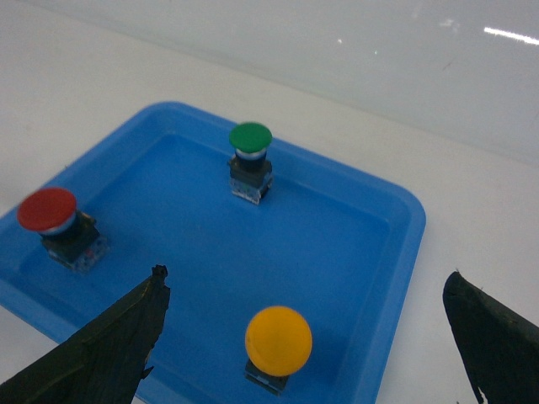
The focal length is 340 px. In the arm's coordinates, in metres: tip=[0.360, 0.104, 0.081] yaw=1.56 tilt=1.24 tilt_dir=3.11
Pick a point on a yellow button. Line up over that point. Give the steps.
Yellow button: pixel (278, 341)
Where the gripper would land: (284, 381)
Error right in the picture ≈ -0.003 m
Error up in the picture ≈ 0.020 m
Picture right, in the arm's axes = (cos(yaw), sin(yaw)) = (cos(1.56), sin(1.56)) = (0.011, 1.000)
Picture up, in the arm's axes = (-sin(yaw), cos(yaw)) = (-1.000, 0.011)
Move = error right × picture right + error up × picture up = -0.003 × (0.011, 1.000) + 0.020 × (-1.000, 0.011) = (-0.020, -0.003) m
Target = tip + move = (0.360, 0.104) + (-0.020, -0.003) = (0.340, 0.101) m
Distance to move = √((-0.020)² + (-0.003)²) = 0.02022 m
Already lined up (within 0.02 m)? 0.02022 ≥ 0.02, so no
